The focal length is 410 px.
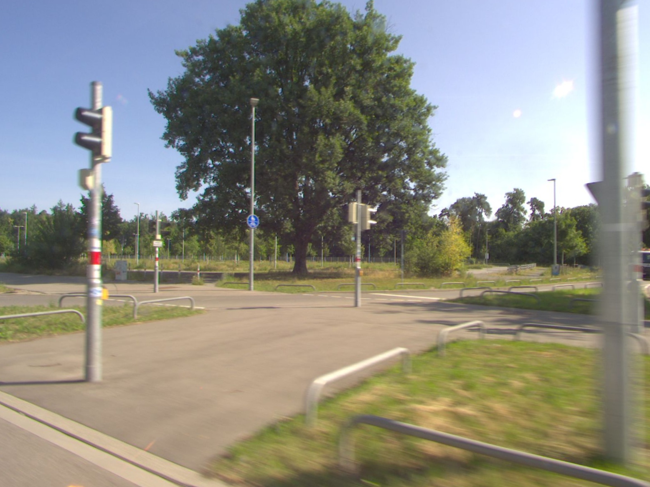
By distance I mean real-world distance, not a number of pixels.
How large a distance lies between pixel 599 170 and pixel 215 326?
25.1ft

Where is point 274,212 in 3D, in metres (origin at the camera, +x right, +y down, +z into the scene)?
(-2.90, -1.72, 23.99)

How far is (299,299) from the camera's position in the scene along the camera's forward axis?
15.7 m

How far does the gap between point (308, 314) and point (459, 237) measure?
74.2 feet

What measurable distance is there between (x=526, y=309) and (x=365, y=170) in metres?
16.3

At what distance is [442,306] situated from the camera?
511 inches

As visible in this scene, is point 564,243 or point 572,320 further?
point 564,243

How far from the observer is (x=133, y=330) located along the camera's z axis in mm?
8512

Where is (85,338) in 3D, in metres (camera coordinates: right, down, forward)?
(-4.31, 1.66, 7.69)

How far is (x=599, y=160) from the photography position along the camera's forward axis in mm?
2754

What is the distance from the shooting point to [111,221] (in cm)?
3213

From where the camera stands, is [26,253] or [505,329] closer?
[505,329]

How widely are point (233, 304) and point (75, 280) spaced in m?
14.6

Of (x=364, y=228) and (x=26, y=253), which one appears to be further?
(x=26, y=253)

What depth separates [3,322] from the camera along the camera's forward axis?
354 inches

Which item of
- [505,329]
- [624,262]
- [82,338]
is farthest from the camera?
[505,329]

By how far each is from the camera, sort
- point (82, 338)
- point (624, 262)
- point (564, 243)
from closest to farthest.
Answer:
point (624, 262) → point (82, 338) → point (564, 243)

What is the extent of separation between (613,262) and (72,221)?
35827mm

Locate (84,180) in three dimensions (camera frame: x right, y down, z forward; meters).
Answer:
(-2.82, -0.71, 5.02)

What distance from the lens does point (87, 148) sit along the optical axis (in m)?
4.97

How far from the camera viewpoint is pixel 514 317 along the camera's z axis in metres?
10.9

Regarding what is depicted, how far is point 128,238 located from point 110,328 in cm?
2579

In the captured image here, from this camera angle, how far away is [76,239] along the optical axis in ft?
104
